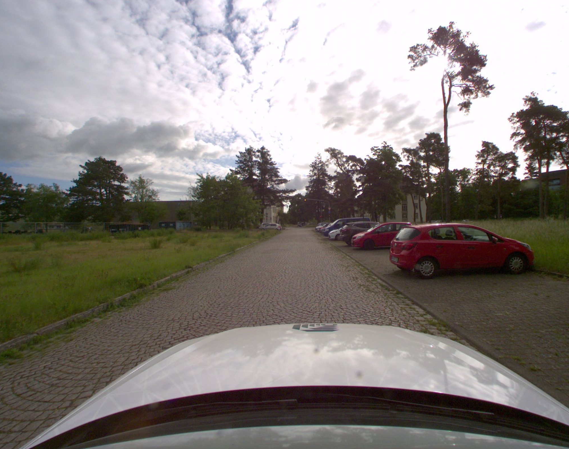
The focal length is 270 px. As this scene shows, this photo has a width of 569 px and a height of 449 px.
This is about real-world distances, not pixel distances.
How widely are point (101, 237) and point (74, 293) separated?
78.6 feet

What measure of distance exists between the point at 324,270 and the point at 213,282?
3.29m

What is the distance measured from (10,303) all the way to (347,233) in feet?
49.0

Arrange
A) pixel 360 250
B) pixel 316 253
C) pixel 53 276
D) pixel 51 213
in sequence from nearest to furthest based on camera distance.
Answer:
pixel 53 276
pixel 316 253
pixel 360 250
pixel 51 213

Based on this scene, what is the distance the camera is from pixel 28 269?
10.3 m

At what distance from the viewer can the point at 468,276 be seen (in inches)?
275

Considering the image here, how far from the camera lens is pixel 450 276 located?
23.5 feet

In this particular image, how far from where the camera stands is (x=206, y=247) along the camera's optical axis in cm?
1752

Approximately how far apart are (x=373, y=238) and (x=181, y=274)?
9.81 meters

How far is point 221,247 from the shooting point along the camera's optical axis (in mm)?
15945

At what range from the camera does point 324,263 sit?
32.8 ft

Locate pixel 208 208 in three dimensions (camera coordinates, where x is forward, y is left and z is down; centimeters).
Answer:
(4631, 1203, -261)

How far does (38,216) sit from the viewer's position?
75.1m

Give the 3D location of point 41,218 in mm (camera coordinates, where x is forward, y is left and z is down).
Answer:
(75104, 59895, -1683)

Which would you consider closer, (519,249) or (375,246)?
(519,249)

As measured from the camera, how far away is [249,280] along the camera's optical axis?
297 inches

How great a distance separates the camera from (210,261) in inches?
474

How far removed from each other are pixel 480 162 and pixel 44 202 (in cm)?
11238

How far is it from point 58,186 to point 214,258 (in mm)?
84126

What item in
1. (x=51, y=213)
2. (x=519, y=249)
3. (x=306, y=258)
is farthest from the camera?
(x=51, y=213)

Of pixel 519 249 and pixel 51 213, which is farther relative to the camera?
pixel 51 213

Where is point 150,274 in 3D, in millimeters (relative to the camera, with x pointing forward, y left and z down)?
(7983, 3605, 1359)

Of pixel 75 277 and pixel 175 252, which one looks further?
pixel 175 252
